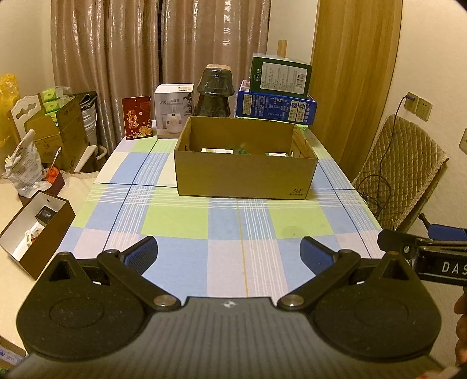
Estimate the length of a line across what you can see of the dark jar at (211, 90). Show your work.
Physical size ≈ 12.7 cm
Edges: (196, 88), (234, 94)
Size in pixels = sqrt((234 - 196)^2 + (94 - 88)^2) = 38 px
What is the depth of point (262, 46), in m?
1.388
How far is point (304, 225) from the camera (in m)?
0.491
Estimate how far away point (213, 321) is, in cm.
5.2
